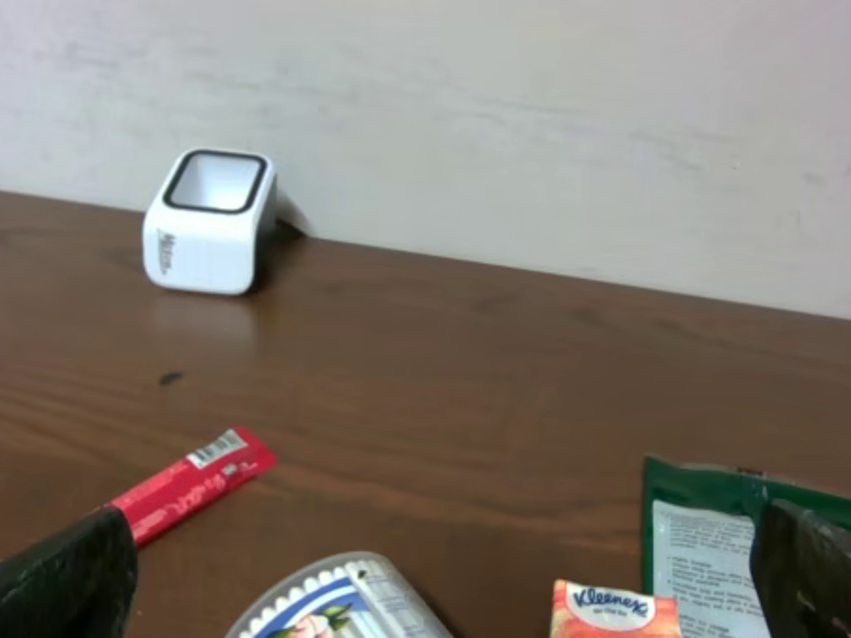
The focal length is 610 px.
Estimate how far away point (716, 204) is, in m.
0.57
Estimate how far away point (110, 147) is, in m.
0.61
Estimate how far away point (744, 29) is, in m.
0.50
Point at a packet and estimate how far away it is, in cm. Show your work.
Pixel: (616, 633)
Edge pixels: (552, 628), (678, 628)
Apparent size = 678 − 552 = 126 px
Actual size ≈ 4.9 cm
Distance = focal length × actual size / apparent size = 610 × 4.9 / 126 = 23.7 cm
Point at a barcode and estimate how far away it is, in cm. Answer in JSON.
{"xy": [226, 443], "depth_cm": 33.9}
